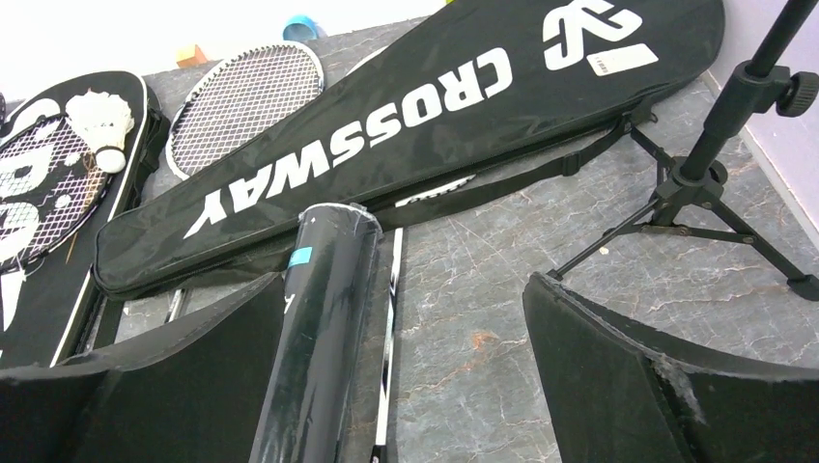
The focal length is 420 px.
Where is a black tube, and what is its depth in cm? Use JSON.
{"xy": [331, 269], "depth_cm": 30.7}
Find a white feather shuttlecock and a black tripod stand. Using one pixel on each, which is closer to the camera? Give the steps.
White feather shuttlecock: pixel (100, 120), depth: about 45.8 cm
Black tripod stand: pixel (763, 86), depth: about 20.9 cm
Compare the depths: 20.9 < 45.8
Answer: black tripod stand
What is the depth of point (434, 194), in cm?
38.5
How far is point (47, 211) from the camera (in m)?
0.465
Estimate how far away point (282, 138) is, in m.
0.444
